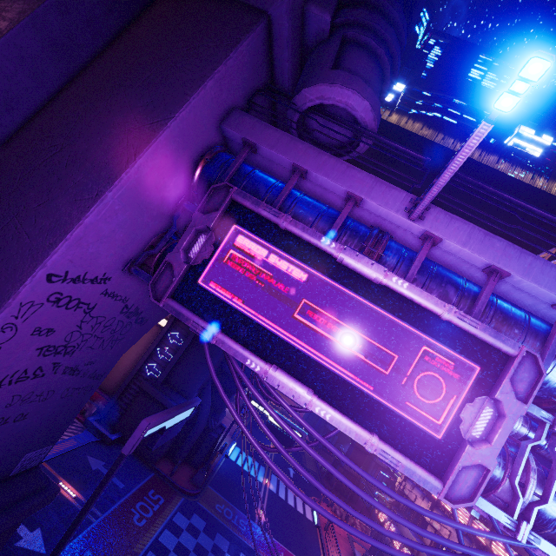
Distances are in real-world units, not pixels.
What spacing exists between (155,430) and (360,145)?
36.9 ft

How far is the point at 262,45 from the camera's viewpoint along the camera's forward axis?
712 centimetres

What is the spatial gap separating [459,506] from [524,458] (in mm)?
2053

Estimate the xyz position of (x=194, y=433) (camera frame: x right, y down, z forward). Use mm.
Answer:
(-6521, 12063, 21625)

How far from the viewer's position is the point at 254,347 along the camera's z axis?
575 cm

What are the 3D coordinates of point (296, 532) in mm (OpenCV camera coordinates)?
(1547, 21052, 23031)

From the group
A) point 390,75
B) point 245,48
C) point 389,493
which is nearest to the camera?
point 389,493

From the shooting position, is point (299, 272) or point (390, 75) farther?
point (390, 75)

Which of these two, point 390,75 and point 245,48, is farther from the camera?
point 390,75

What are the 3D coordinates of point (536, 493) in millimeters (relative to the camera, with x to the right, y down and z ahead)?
(5197, 4341, 5590)

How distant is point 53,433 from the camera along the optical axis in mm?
8047

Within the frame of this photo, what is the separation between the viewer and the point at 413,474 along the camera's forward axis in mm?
4938

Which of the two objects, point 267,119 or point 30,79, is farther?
point 267,119

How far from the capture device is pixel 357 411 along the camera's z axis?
533 centimetres

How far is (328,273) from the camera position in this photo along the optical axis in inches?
227

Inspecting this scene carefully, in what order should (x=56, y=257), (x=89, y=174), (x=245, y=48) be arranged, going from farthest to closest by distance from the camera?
1. (x=245, y=48)
2. (x=89, y=174)
3. (x=56, y=257)

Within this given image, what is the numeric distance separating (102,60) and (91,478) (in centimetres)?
1958

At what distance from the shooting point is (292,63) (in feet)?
26.4

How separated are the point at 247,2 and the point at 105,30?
3.41 metres

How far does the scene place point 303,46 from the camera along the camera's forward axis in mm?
8055

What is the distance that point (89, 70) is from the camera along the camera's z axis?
639 centimetres

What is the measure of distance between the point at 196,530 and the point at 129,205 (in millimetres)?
19822

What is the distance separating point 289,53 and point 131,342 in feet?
32.5
